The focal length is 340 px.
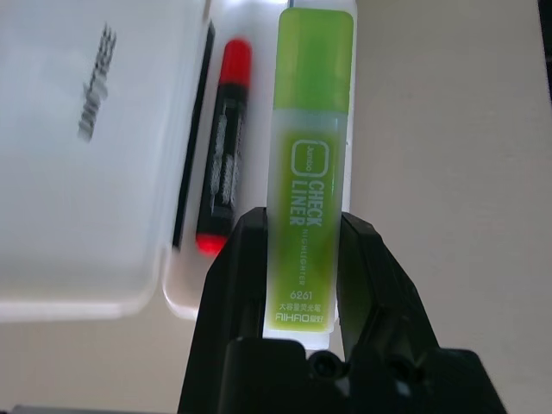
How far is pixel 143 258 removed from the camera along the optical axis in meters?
0.164

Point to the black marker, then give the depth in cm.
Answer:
(222,168), 17.8 cm

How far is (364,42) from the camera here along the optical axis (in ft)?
0.663

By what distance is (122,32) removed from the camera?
0.540 ft

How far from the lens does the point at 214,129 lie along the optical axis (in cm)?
18.6

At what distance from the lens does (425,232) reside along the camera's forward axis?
167 millimetres

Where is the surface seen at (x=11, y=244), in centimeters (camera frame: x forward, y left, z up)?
(11.8, 9.3, -1.3)

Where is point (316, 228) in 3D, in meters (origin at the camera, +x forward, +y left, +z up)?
(0.105, -0.012, -0.006)

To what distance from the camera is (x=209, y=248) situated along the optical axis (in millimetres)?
171

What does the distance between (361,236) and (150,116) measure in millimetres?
133

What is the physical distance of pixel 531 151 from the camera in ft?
0.551

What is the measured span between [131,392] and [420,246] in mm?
162

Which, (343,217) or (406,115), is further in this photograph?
(406,115)

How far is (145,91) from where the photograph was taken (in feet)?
0.574

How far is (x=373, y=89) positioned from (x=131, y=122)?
0.433ft

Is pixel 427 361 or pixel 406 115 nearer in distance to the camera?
pixel 427 361

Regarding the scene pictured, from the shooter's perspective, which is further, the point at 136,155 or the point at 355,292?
the point at 136,155

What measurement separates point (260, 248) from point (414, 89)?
0.148 metres
